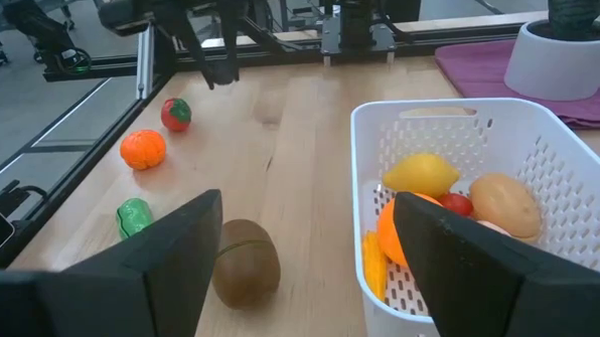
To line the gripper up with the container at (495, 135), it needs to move eighteen centimetres to the right.
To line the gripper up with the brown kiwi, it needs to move three centimetres to the left.
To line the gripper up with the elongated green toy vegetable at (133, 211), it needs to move fourteen centimetres to the left.
